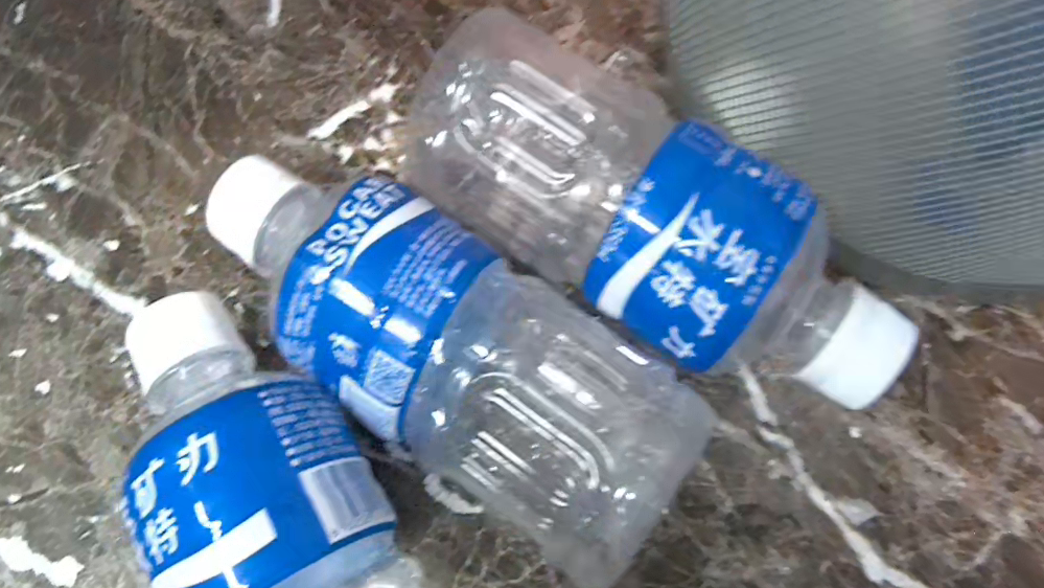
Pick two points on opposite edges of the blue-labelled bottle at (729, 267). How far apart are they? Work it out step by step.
Actual size ~ 16.1 cm
Opposite edges: (428, 74), (899, 376)
Size in the image = sqrt((899 - 428)**2 + (376 - 74)**2) = 560 px
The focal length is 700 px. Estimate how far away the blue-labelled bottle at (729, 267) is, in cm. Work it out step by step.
Depth = focal length * actual size / size in the image = 700 * 16.1 / 560 = 20.1 cm
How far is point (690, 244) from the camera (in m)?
0.194
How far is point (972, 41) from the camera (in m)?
0.162
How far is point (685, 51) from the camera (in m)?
0.257
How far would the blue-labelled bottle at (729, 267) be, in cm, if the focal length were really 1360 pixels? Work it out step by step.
Depth = focal length * actual size / size in the image = 1360 * 16.1 / 560 = 39.1 cm
